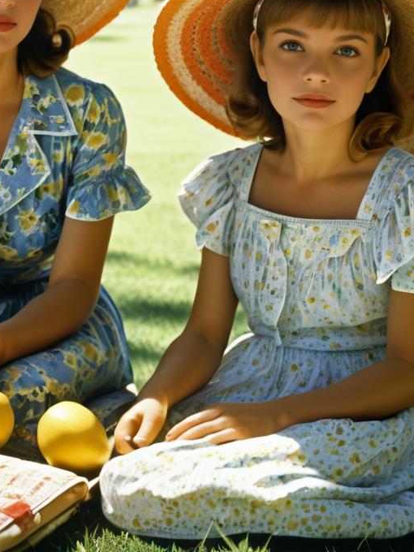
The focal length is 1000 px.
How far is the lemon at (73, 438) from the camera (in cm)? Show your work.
Endpoints: (36, 439), (109, 439)
Actual size ≈ 21.1 cm
Apparent size = 109 - 36 = 73 px
Depth = focal length × actual size / apparent size = 1000 × 21.1 / 73 = 289.0 cm
